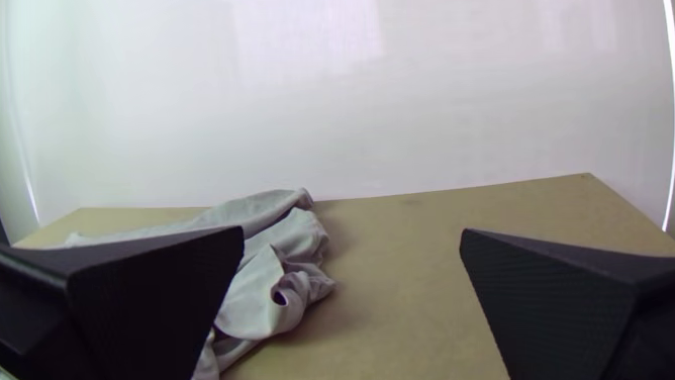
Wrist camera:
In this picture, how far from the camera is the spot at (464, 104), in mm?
520 mm.
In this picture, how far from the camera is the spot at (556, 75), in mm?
472 mm.
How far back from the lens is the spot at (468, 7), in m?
0.465 m.
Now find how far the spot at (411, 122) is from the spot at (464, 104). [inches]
3.6 in.
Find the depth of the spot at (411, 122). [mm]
547 mm.
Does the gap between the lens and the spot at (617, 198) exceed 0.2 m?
Yes.
